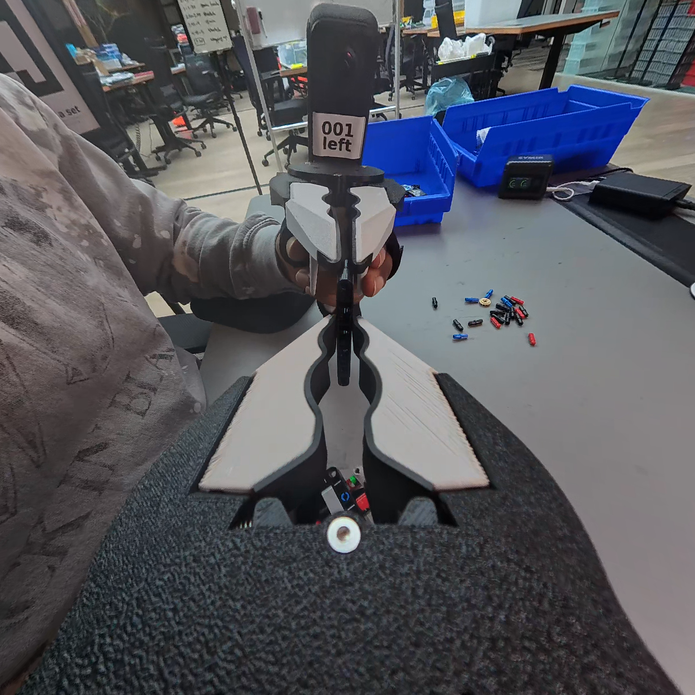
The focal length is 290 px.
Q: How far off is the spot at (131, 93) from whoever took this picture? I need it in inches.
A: Looks like 140.1 inches.
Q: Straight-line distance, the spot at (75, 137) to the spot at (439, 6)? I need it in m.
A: Approximately 3.533 metres.
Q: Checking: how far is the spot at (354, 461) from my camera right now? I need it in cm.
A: About 25.0 centimetres from the camera.
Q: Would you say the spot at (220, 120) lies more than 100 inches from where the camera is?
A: yes
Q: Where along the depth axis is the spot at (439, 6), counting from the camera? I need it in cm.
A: Close to 241.8 centimetres.
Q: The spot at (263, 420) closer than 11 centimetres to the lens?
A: yes
